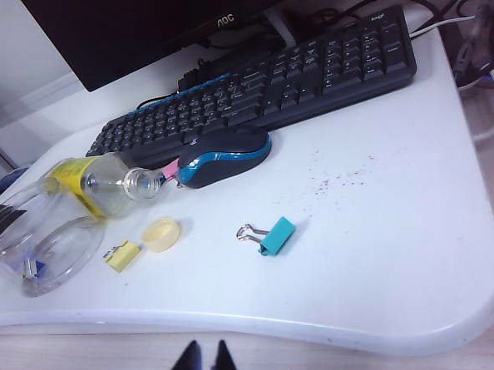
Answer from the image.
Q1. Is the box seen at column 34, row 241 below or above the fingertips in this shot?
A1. above

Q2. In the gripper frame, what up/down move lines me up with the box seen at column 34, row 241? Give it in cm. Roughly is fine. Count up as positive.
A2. -12

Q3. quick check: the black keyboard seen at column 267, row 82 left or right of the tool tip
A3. right

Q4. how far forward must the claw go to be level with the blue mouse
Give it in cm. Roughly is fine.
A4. 25

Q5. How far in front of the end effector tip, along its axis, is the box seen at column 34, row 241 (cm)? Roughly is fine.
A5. 20

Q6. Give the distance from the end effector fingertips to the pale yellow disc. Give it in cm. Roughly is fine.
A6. 23

